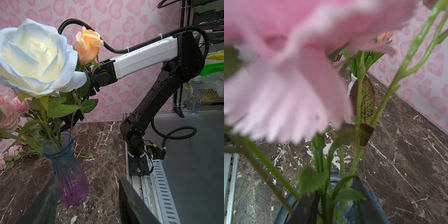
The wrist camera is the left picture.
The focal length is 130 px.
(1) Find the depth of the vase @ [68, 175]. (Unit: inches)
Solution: 13.8 inches.
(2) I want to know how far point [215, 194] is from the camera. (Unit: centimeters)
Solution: 42.2 centimeters.
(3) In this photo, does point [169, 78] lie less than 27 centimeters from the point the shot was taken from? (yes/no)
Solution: No.
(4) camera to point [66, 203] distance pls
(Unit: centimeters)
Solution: 38.6 centimeters.
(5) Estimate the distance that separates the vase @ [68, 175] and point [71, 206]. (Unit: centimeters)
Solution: 12.7 centimeters.
